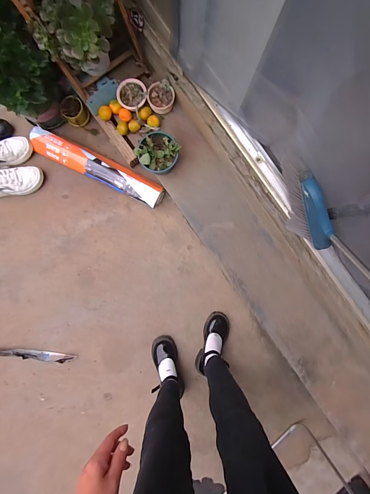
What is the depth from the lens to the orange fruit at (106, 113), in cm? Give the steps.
Edges: (105, 105), (105, 121)
Physical span across the view ≈ 6.3 cm
Span in pixels = 121 - 105 = 16 px
Focal length ≈ 260 px
Depth = focal length · physical span / span in pixels = 260 · 6.3 / 16 = 102.4 cm
